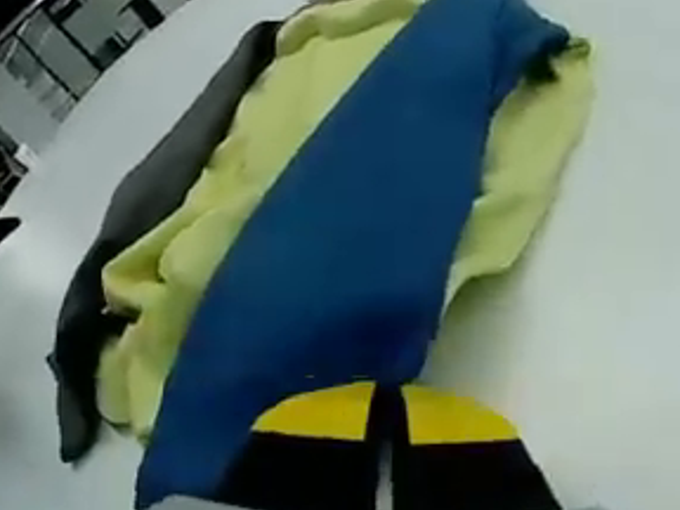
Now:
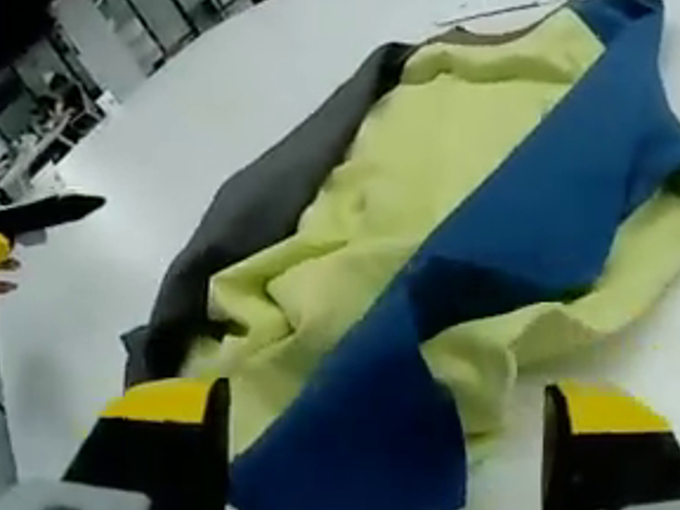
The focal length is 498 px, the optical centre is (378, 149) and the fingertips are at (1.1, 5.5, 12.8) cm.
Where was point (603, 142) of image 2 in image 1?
[457, 48]
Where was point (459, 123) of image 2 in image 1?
[325, 75]
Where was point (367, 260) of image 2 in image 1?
[235, 211]
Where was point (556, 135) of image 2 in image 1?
[406, 52]
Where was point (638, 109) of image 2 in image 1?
[493, 13]
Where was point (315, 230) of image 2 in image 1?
[196, 203]
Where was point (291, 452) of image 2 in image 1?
[178, 422]
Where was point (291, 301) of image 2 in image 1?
[171, 270]
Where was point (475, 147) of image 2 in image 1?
[342, 91]
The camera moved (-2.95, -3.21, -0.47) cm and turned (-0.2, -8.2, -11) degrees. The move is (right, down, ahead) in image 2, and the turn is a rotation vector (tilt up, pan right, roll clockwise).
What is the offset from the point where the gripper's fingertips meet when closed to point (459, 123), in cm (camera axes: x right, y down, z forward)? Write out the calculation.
Same point in image 1: (325, 75)
Lens distortion: small
Corrected for the turn = (325, 75) rotated by (0.2, 8.2, 11) degrees = (411, 72)
Parallax in y = 72 - 123 = -51 px
Pixels from centre = 72 - 149 = -77 px
Depth = (focal length * move down - pixels from centre * move ahead) / parallax = (498 * (-3.21) - (-77) * (-0.47)) / (-51) = (-1598.58 - 36.19) / (-51) = -1634.77 / (-51) = 32.1 cm
Right of the camera = (x - centre x) * depth / focal length = (459 - 378) * 32.1 / 498 = 5.2 cm
Down from the camera = (y - centre y) * depth / focal length = (123 - 149) * 32.1 / 498 = -1.7 cm
From the fingertips = (right, down, depth) - fingertips = (5.2, -1.7, 32.1) - (1.1, 5.5, 12.8) = (4.1, -7.2, 19.3) cm
Would closing now pinch that exact spot? no
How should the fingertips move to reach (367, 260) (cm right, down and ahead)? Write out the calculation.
Same point in image 1: (235, 211)
Lens distortion: small
Corrected for the turn = (235, 211) rotated by (0.2, 8.2, 11) degrees = (301, 187)
Parallax in y = 187 - 260 = -73 px
Pixels from centre = 187 - 149 = 38 px
Depth = (focal length * move down - pixels from centre * move ahead) / parallax = (498 * (-3.21) - 38 * (-0.47)) / (-73) = (-1598.58 - (-17.86)) / (-73) = -1580.72 / (-73) = 21.7 cm
Right of the camera = (x - centre x) * depth / focal length = (367 - 378) * 21.7 / 498 = -0.5 cm
Down from the camera = (y - centre y) * depth / focal length = (260 - 149) * 21.7 / 498 = 4.8 cm
From the fingertips = (right, down, depth) - fingertips = (-0.5, 4.8, 21.7) - (1.1, 5.5, 12.8) = (-1.6, -0.7, 8.9) cm
Would closing now pinch that exact spot? no
